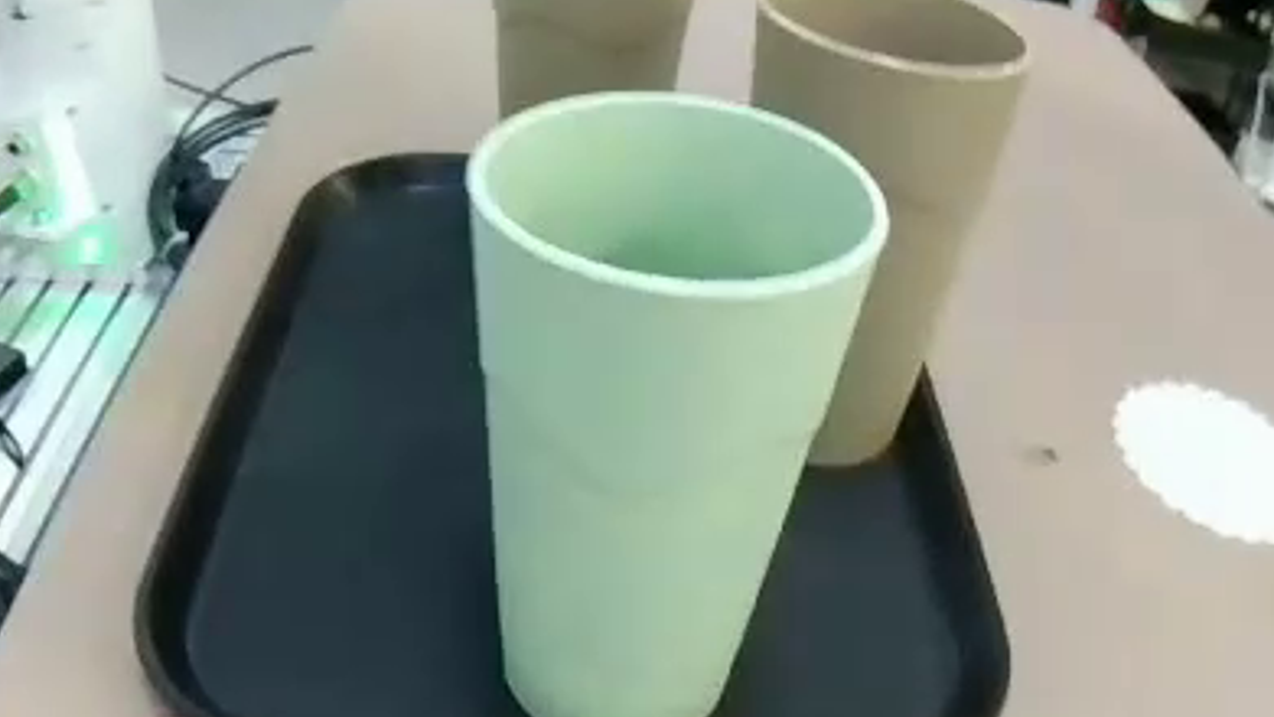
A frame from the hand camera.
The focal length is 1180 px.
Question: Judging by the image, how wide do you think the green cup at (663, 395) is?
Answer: roughly 2.9 in

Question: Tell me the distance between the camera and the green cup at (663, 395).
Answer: roughly 8.8 in

